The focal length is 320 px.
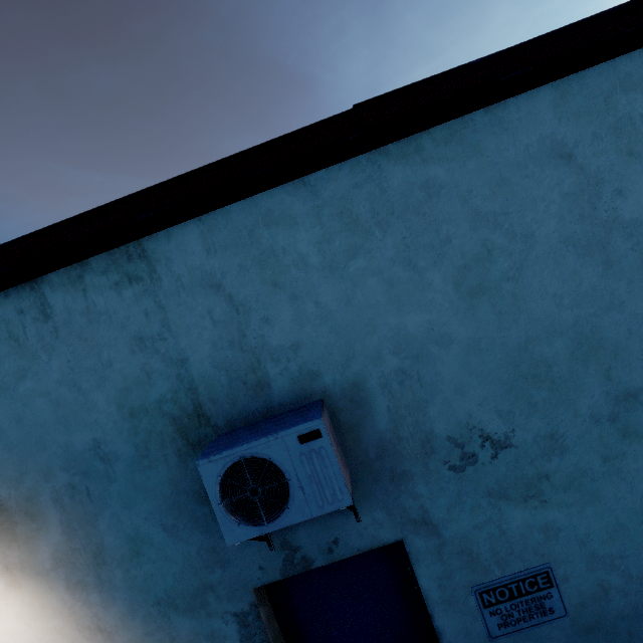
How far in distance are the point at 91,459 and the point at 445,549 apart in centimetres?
259

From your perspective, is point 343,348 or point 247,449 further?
point 343,348

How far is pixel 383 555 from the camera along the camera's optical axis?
8.04 ft

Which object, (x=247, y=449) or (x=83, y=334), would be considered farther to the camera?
(x=83, y=334)

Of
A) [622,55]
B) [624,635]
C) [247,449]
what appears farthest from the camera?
[624,635]

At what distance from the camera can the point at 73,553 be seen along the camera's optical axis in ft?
7.67

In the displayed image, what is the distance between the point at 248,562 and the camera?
2.30 metres

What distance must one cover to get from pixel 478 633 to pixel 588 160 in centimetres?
335

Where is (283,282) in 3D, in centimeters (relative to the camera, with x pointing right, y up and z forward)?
(-26, 27, 221)

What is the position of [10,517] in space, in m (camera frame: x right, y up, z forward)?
(-2.26, -1.43, 2.34)

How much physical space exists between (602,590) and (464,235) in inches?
104

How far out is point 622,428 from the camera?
7.19 feet

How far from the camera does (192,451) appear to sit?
7.48 ft

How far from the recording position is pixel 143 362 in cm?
226

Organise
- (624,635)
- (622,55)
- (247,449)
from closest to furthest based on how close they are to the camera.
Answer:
1. (247,449)
2. (622,55)
3. (624,635)

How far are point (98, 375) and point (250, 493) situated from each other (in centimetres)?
139

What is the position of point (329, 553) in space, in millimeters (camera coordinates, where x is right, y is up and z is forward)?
(54, -1647, 2287)

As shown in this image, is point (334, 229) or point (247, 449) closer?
point (247, 449)

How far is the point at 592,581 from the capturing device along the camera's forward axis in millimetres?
2242

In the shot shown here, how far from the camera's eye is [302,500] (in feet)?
6.05

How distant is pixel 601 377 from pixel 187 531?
308 centimetres

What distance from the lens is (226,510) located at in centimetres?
187

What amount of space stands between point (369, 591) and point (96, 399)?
2486 mm
